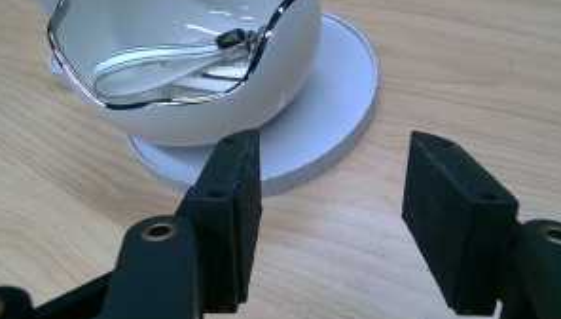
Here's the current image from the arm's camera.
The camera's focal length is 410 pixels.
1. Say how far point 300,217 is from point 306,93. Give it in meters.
0.080
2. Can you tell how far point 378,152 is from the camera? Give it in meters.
0.233
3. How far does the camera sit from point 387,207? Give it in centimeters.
21.1
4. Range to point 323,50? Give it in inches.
10.9
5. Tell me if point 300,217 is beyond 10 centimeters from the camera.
yes
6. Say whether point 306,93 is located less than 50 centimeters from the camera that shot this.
yes
